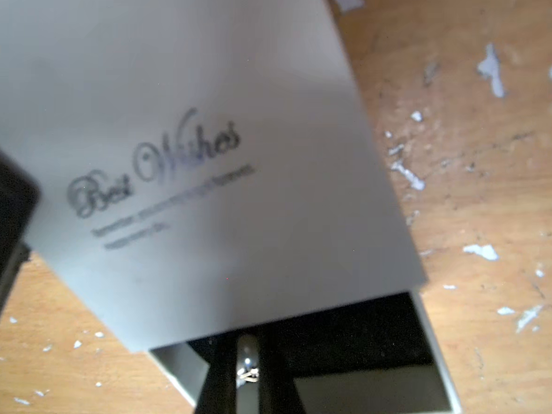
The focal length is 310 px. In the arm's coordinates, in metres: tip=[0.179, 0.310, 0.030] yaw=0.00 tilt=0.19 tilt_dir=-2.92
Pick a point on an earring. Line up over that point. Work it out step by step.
Earring: pixel (247, 372)
Spot straight below the gripper: (251, 349)
Gap right in the picture ≈ -0.001 m
Gap up in the picture ≈ -0.010 m
Picture right, in the arm's axes = (cos(yaw), sin(yaw)) = (cos(0.00), sin(0.00)) = (1.000, 0.000)
Picture up, in the arm's axes = (-sin(yaw), cos(yaw)) = (0.000, 1.000)
Move = gap right × picture right + gap up × picture up = -0.001 × (1.000, 0.000) + (-0.010) × (0.000, 1.000) = (-0.001, -0.010) m
New position = tip + move = (0.179, 0.310) + (-0.001, -0.010) = (0.178, 0.300) m
Length of the move = √((-0.001)² + (-0.010)²) = 0.010 m
Lined up to begin with (within 0.02 m)? 0.010 < 0.02, so yes
